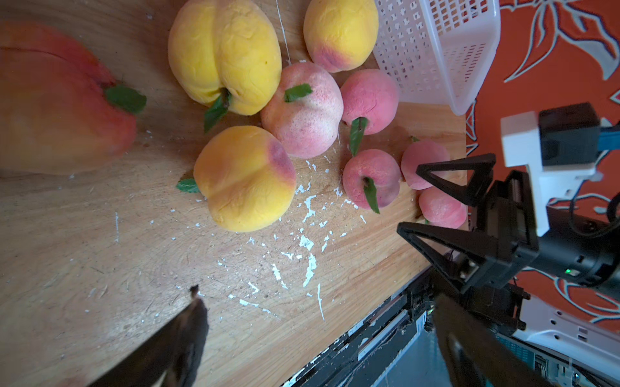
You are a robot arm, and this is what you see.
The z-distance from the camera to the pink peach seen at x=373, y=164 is 26.9 centimeters.
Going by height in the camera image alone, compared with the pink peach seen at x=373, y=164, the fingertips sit lower.
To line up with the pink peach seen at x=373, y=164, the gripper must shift right.
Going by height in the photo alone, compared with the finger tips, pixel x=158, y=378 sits lower.
